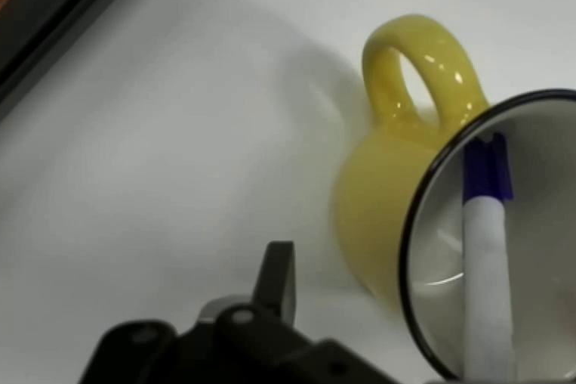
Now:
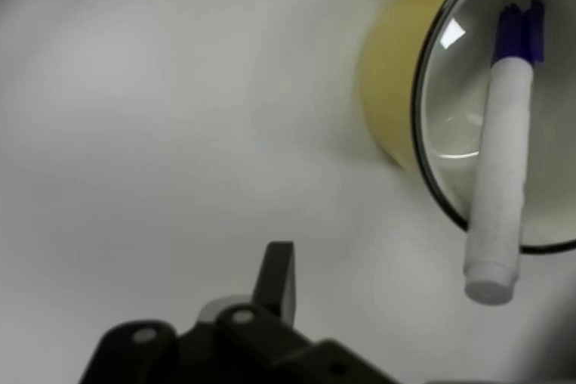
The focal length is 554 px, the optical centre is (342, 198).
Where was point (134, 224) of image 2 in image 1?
hidden
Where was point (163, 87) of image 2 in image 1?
[135, 239]
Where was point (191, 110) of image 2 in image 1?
[164, 260]
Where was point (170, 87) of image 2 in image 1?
[142, 239]
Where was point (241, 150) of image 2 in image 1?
[217, 293]
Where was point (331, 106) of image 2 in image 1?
[305, 242]
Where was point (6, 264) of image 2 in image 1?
out of view
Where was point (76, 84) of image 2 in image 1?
[44, 245]
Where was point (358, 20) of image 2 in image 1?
[327, 160]
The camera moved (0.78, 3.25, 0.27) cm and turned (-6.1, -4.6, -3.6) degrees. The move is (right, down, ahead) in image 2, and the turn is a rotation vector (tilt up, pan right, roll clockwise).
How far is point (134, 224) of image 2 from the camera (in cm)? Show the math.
In image 1: hidden, so can't triangulate
Depth ~ 23.5 cm
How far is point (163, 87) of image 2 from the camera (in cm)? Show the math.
In image 1: (135, 239)
Lens distortion: small
Corrected for the turn = (135, 239) rotated by (6.1, 4.6, 3.6) degrees = (184, 168)
Shift in y = 168 - 87 = 81 px
Pixels from centre = 168 - 198 = -30 px
Depth = (focal length * move down - pixels from centre * move ahead) / shift = (554 * 3.25 - (-30) * 0.27) / 81 = (1800.5 - (-8.1)) / 81 = 1808.6 / 81 = 22.3 cm
